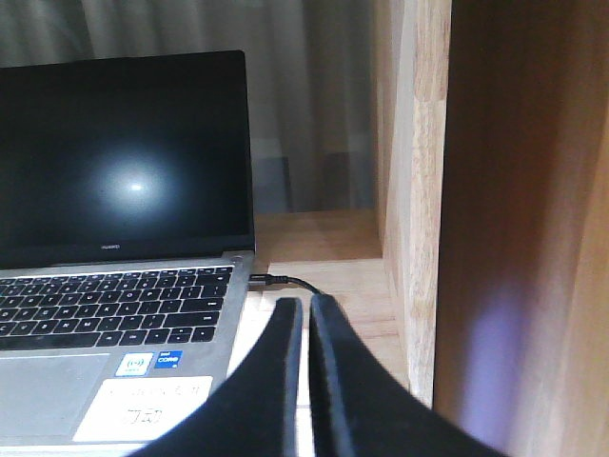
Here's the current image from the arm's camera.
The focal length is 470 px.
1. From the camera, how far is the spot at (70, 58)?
approximately 61.5 cm
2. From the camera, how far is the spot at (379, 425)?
approximately 6.6 cm
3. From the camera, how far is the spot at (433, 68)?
approximately 25.0 cm
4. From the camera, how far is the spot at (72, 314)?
approximately 42.2 cm
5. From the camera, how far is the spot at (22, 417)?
approximately 32.3 cm
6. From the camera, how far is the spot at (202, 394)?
approximately 32.8 cm
